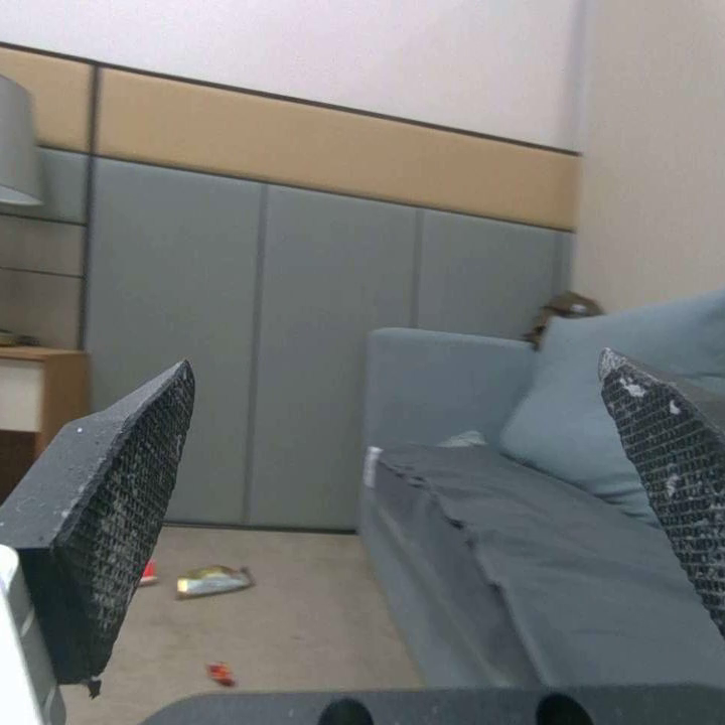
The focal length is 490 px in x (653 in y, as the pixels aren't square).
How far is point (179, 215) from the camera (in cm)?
161.4
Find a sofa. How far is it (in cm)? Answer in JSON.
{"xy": [517, 523], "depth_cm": 83.4}
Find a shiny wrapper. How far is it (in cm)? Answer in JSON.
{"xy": [214, 581], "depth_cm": 128.9}
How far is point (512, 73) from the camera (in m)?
1.846
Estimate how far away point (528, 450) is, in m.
1.281
